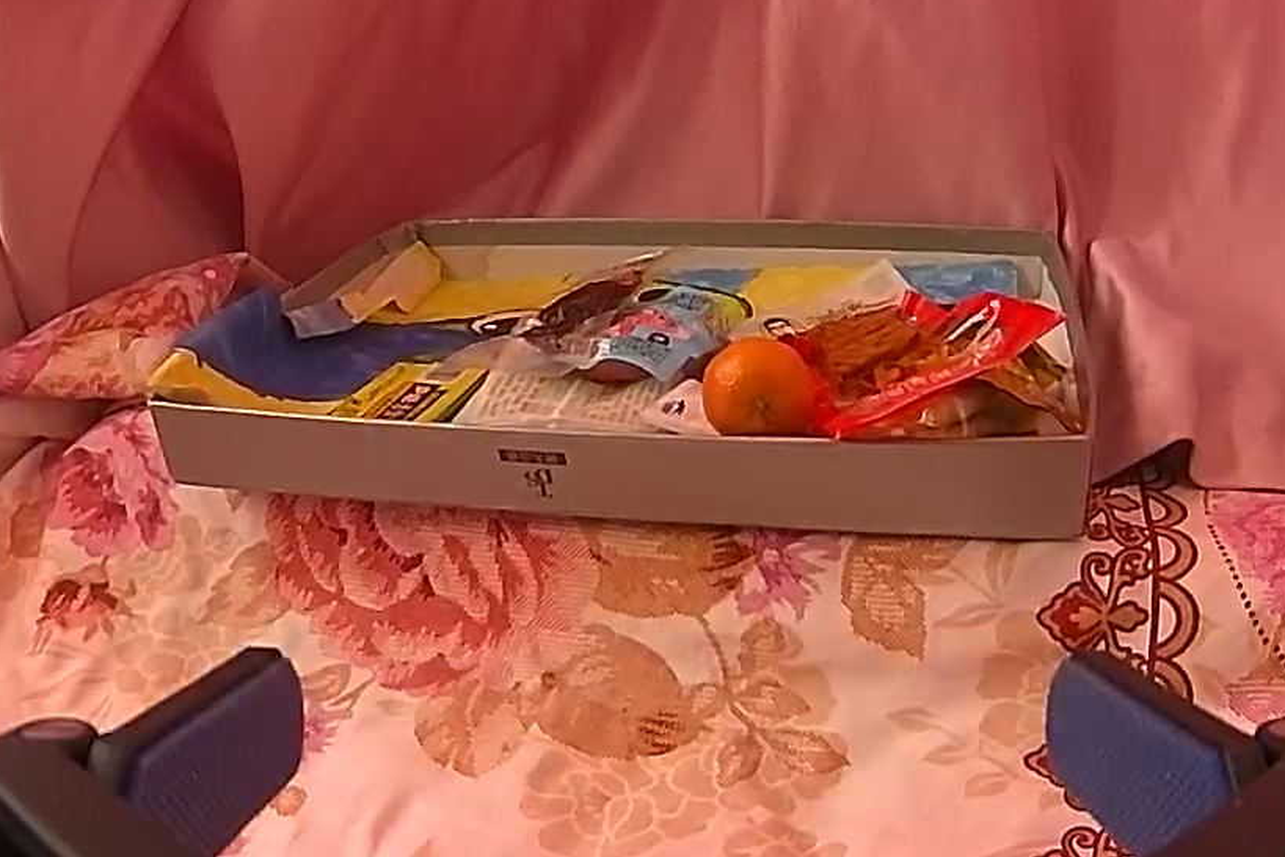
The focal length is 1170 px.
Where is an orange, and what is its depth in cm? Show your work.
Position in the image: (758, 383)
Edges: (702, 386), (826, 386)
Size in pixels = 826 - 702 = 124 px
Actual size ~ 4.0 cm
Distance from the camera = focal length * actual size / size in pixels = 1170 * 4.0 / 124 = 37.7 cm
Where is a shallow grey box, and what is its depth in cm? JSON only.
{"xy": [618, 473], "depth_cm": 38.1}
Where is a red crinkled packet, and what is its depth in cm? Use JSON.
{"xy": [940, 358], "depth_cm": 37.9}
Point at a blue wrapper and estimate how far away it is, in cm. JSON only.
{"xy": [265, 336], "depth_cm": 50.5}
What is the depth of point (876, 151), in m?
0.579
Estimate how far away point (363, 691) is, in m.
0.398
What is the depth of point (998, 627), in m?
0.356
